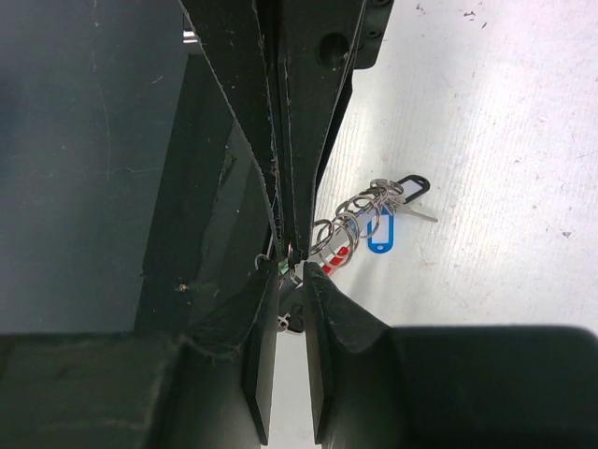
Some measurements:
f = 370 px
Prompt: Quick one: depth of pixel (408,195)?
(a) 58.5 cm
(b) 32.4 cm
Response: b

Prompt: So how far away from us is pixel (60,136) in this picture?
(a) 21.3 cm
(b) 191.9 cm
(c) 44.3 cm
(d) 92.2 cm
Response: c

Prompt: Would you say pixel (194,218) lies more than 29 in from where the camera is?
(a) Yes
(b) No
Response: b

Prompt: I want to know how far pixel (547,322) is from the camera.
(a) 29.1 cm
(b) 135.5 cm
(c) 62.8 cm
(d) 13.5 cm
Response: a

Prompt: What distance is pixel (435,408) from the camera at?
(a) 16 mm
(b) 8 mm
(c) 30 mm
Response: c

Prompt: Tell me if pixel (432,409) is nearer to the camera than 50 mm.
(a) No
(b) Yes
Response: b

